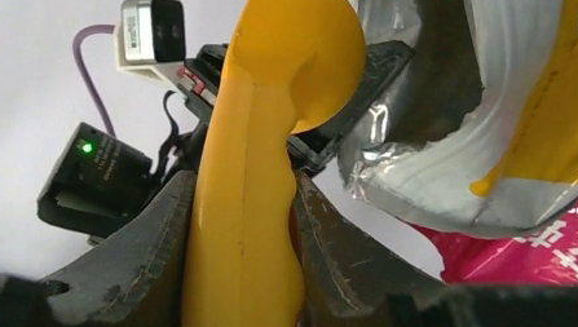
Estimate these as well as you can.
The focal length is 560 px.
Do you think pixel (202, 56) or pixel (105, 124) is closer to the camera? pixel (202, 56)
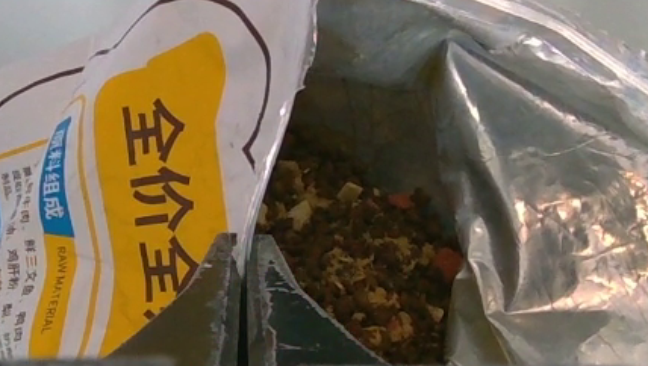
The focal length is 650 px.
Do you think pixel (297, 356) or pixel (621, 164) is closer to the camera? pixel (297, 356)
